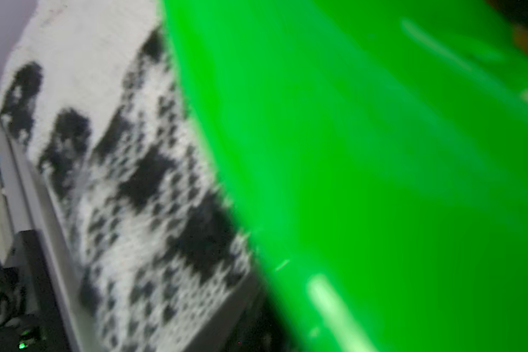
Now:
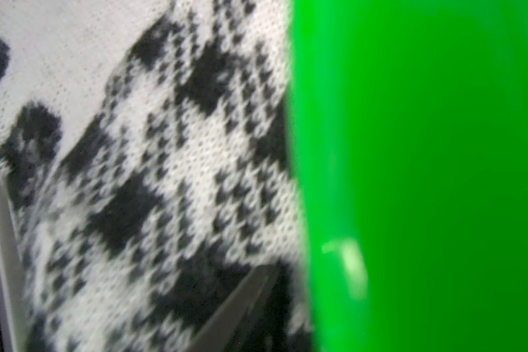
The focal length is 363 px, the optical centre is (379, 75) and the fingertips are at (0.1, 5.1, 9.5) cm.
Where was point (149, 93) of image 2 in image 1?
[159, 81]
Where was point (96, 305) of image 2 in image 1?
[127, 251]
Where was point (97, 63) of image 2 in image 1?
[114, 66]
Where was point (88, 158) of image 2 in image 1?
[114, 142]
